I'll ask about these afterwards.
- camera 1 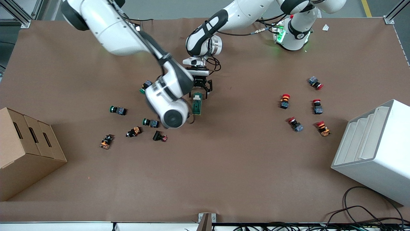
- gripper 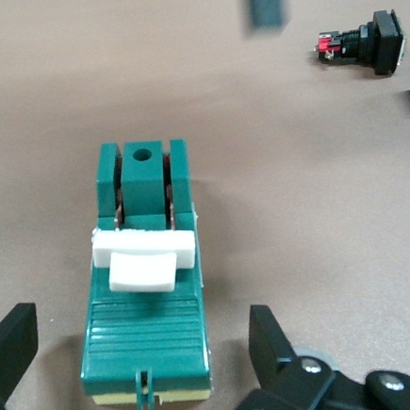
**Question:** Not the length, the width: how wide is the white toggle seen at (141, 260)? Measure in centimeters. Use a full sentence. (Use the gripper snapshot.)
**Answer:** The white toggle seen at (141, 260) is approximately 1.4 centimetres in width.

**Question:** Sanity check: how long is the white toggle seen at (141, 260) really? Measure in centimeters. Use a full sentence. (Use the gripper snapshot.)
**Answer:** From one end to the other, the white toggle seen at (141, 260) is roughly 2.4 centimetres.

